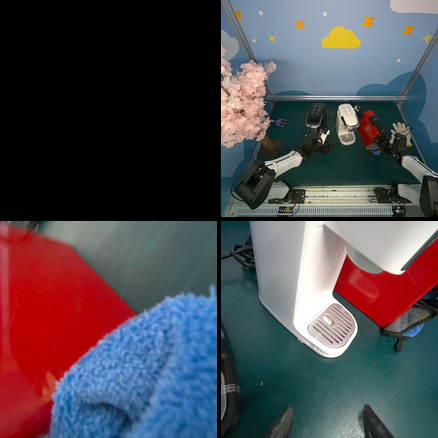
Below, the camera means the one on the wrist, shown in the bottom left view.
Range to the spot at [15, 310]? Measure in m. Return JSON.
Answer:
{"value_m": 0.093}
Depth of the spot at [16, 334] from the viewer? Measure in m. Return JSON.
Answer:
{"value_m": 0.083}
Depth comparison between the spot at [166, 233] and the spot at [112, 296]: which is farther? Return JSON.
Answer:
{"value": "spot at [112, 296]"}
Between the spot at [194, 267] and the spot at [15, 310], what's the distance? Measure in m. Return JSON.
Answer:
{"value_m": 0.114}
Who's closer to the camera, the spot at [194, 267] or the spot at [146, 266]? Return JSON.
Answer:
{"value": "spot at [194, 267]"}
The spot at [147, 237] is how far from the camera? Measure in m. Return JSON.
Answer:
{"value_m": 0.142}
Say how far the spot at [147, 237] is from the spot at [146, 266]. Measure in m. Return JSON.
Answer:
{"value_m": 0.021}
